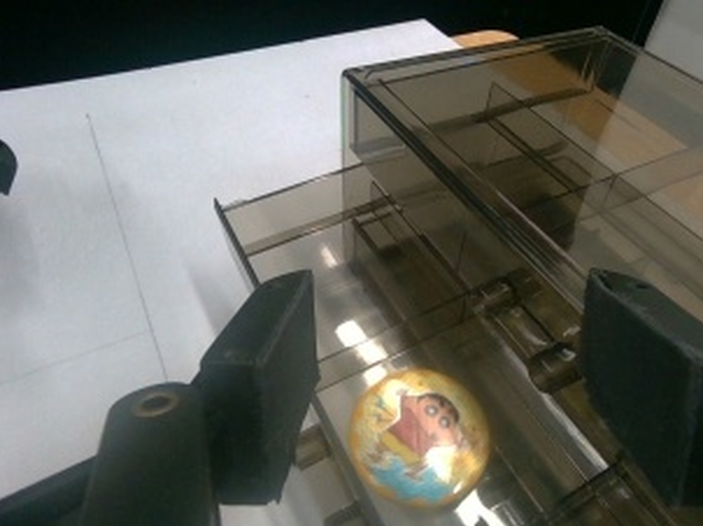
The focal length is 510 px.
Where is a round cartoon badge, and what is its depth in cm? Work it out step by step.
Location: (420, 445)
Opposite edges: (419, 371), (419, 506)
Size in pixels = 506 − 371 = 135 px
Real size ≈ 4.2 cm
Distance = focal length × real size ÷ size in pixels = 510 × 4.2 ÷ 135 = 15.9 cm
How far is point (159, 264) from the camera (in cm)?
25.2
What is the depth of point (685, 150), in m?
0.20
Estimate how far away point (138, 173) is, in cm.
29.6
